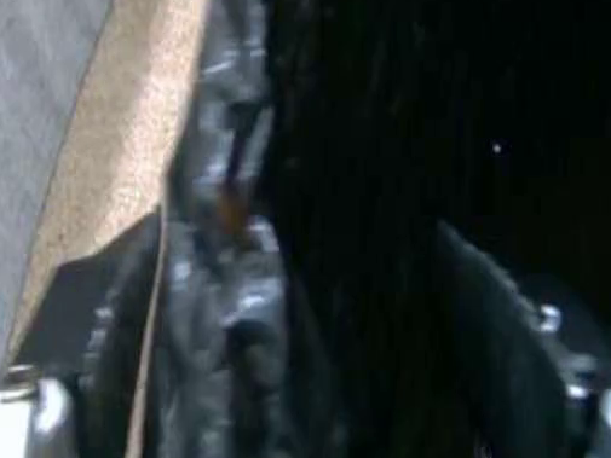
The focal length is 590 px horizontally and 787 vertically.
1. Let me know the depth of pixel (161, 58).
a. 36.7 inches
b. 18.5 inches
b
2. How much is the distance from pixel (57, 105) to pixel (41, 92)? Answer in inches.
0.8 inches
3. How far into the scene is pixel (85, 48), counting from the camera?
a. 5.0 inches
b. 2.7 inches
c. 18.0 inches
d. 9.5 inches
c
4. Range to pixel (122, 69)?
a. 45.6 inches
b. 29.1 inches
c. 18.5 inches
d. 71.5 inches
c
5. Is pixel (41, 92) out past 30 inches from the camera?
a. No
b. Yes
a
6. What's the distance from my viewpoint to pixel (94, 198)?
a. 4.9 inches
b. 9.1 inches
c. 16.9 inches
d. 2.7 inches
c
